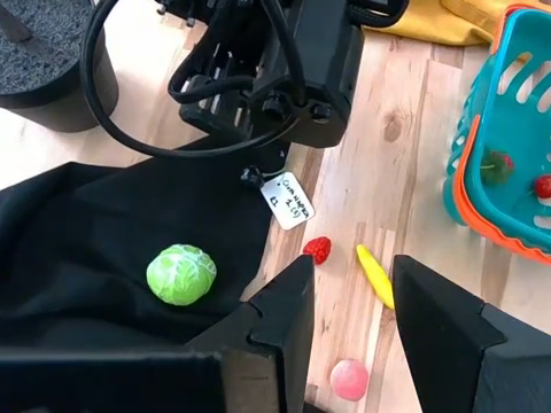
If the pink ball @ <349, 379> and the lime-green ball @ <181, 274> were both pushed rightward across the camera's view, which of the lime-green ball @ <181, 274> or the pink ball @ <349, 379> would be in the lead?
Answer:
The pink ball
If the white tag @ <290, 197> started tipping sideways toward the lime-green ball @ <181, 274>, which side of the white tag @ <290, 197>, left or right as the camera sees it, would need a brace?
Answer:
Left
